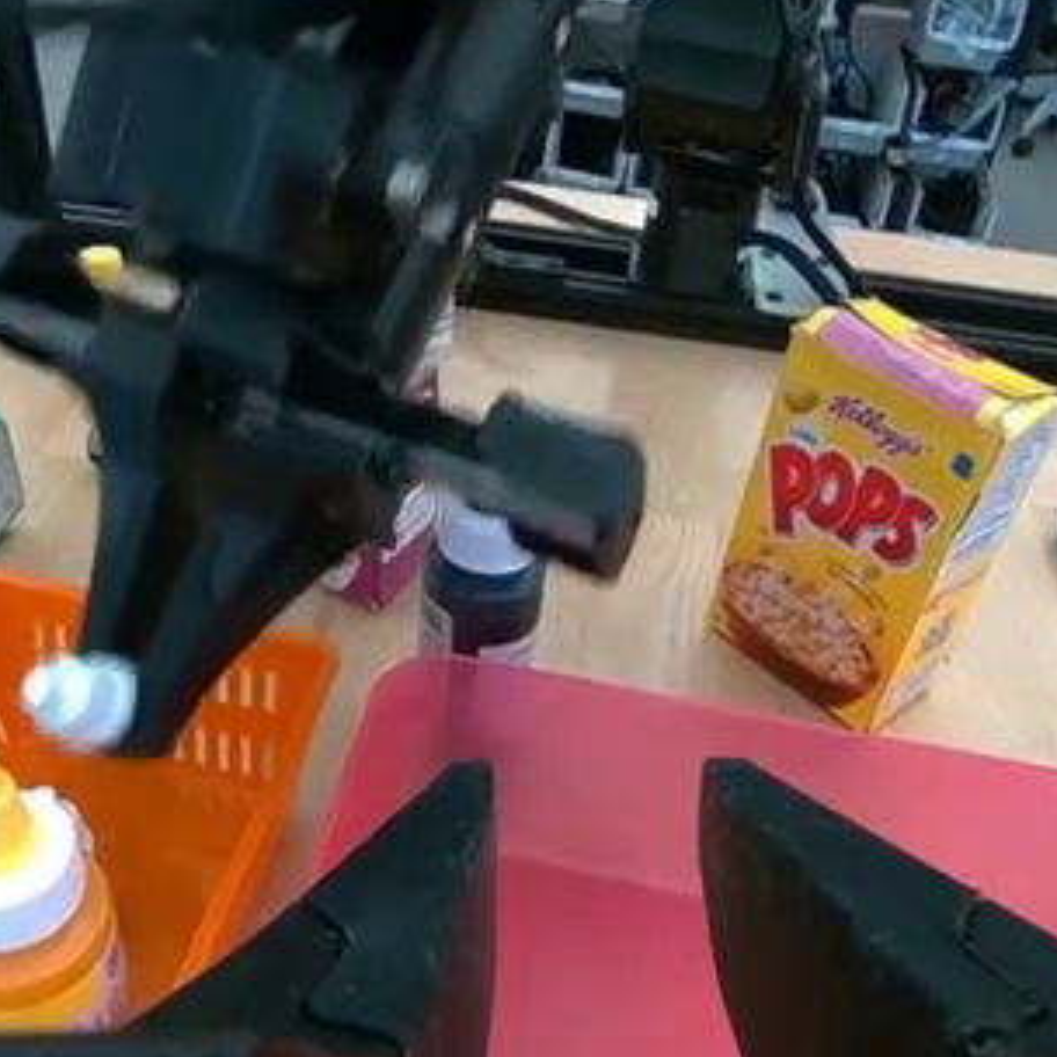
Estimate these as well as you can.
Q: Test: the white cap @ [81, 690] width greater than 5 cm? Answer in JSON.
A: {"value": false}
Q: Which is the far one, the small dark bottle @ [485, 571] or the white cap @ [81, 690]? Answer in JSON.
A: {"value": "small dark bottle"}
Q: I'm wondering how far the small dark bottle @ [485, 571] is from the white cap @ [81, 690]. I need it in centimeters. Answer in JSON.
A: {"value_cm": 11.2}
